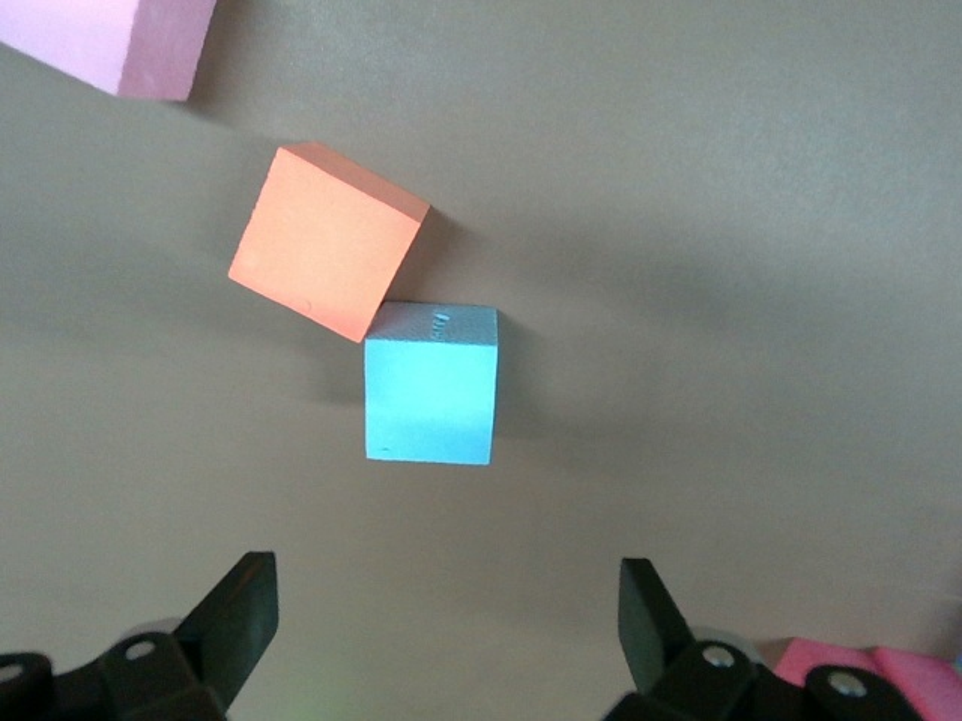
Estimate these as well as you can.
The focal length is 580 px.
Where is the pink block at x=136, y=48 vertically in the frame compared to the orange block at x=332, y=229, up or down?
Answer:
up
To widen the gripper's gap from the orange block at x=332, y=229, is a move to the left or to the right needed?
Answer:
right
Does the pink block at x=136, y=48 have to shift right or left so it's in the horizontal middle of the photo?
Answer:
right
As seen in the frame, on which horizontal side of the fingertips is the cyan block at x=429, y=353?
Answer:
left
In this photo, would you say the cyan block at x=429, y=353 is down or up from the pink block at x=136, y=48?
Answer:
down
